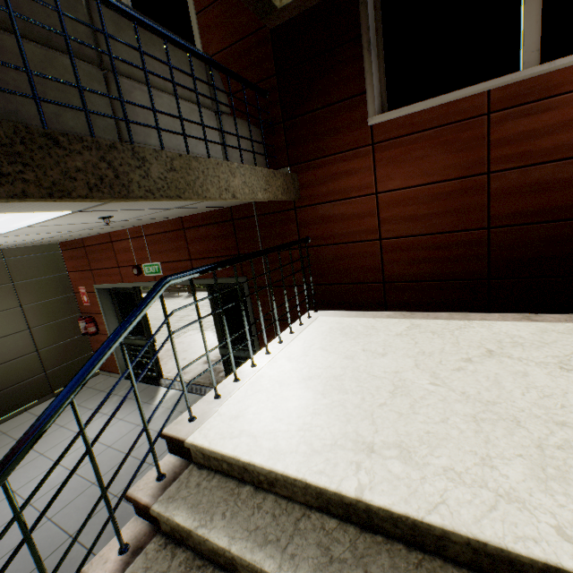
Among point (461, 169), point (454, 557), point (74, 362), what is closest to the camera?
point (454, 557)

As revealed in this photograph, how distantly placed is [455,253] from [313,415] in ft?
7.32

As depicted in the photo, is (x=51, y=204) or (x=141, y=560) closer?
(x=141, y=560)

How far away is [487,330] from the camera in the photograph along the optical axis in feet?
8.36

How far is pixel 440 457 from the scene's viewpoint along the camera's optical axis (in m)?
1.36

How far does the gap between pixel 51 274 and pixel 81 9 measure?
6234mm

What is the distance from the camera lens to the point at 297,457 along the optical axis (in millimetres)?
1494

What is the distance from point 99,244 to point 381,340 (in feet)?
18.9

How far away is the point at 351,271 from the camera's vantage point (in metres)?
3.48

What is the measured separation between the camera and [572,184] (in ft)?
7.86

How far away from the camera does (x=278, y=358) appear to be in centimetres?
263

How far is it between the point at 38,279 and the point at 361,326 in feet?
22.6

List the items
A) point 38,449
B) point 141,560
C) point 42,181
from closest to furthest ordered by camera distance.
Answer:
point 42,181, point 141,560, point 38,449

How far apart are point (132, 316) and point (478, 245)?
3.05m

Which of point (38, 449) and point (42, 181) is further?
point (38, 449)

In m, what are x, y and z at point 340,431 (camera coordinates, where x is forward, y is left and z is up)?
(1.62, -0.31, -0.82)

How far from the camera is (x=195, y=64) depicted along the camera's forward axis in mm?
2574

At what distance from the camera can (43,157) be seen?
127 cm

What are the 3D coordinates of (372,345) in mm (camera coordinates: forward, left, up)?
(2609, -787, -534)

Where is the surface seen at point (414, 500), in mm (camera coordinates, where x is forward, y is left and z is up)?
(1187, -528, -884)

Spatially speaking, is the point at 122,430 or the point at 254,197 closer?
the point at 254,197

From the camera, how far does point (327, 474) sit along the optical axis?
1368 mm

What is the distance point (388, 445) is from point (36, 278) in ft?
24.8
